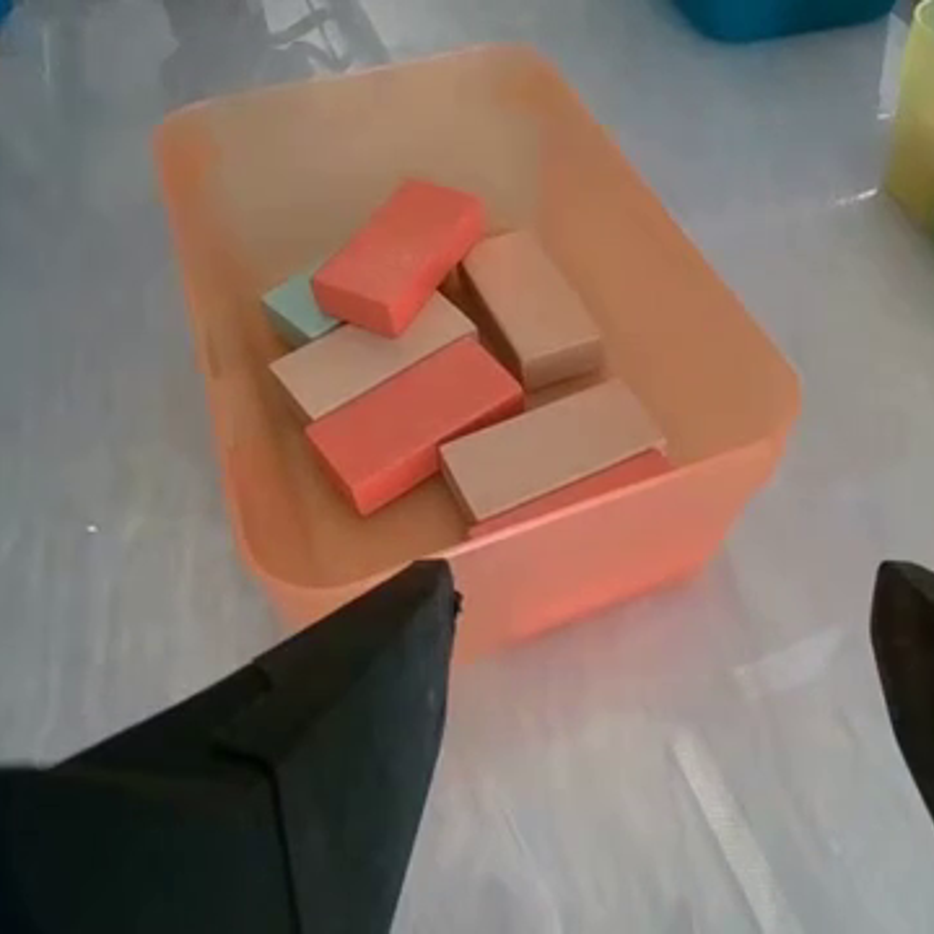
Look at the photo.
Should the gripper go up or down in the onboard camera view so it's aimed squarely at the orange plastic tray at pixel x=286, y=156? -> up
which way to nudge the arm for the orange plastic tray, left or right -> left
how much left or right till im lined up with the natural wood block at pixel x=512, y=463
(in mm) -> 30 to the left
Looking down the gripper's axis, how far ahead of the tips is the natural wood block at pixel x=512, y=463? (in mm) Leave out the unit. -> 129
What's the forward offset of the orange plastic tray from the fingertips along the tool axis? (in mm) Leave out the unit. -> 194
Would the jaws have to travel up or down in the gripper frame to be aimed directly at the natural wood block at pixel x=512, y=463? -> down
